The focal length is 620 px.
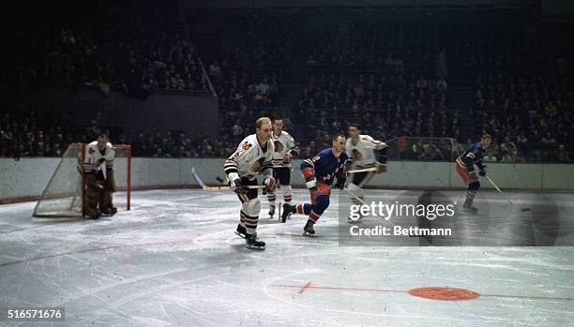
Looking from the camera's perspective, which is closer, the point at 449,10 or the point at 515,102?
the point at 515,102

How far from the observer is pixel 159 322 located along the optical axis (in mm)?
4742

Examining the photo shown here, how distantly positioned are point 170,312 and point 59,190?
783cm

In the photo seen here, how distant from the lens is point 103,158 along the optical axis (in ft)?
38.3

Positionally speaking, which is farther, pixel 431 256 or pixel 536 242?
pixel 536 242

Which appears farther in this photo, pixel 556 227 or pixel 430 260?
pixel 556 227

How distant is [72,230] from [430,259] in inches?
226

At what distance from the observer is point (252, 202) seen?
8.20 m

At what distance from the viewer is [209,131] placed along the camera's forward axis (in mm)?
22391

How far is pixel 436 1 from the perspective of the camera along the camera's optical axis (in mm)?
27562

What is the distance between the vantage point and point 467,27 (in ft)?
92.6

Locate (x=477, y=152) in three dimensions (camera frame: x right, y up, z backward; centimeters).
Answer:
(416, 25, -1346)

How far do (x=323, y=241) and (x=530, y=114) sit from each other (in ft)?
50.7

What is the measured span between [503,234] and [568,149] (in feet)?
38.9

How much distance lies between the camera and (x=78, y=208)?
12.0 m

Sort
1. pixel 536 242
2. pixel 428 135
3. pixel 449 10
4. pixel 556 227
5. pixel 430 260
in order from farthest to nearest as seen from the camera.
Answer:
pixel 449 10, pixel 428 135, pixel 556 227, pixel 536 242, pixel 430 260

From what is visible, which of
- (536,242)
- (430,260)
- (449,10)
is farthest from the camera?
(449,10)

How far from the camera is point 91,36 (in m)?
22.6

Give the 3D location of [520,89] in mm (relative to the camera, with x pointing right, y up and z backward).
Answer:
(9033, 2872, -23938)

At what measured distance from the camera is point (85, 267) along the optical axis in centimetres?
691

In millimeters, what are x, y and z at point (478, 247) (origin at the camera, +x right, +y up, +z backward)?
(2688, -1183, -8656)

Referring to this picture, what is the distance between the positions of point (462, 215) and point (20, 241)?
854 cm

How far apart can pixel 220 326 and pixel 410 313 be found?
5.13 feet
